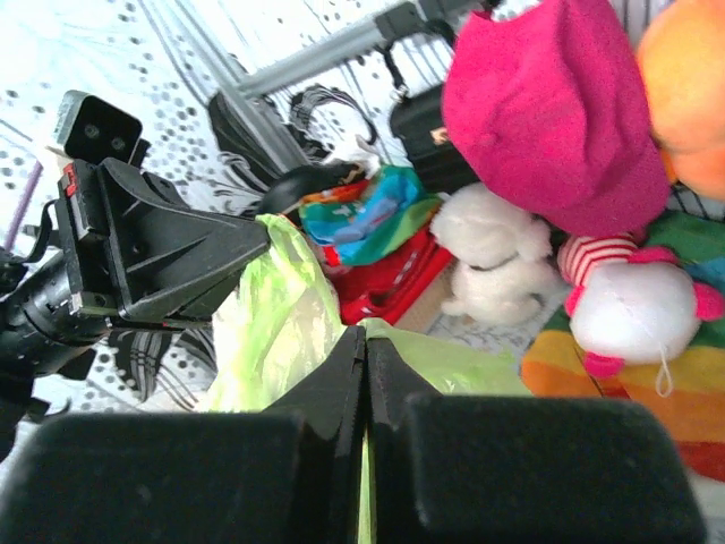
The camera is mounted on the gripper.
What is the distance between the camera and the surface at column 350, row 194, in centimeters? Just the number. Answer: 74.1
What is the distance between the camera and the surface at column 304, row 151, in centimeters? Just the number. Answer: 86.4
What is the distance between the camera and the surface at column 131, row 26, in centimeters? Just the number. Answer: 67.8
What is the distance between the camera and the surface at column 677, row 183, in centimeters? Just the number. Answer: 49.2
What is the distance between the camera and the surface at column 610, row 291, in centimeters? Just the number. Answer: 45.8
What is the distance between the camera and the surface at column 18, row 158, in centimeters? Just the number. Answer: 60.0
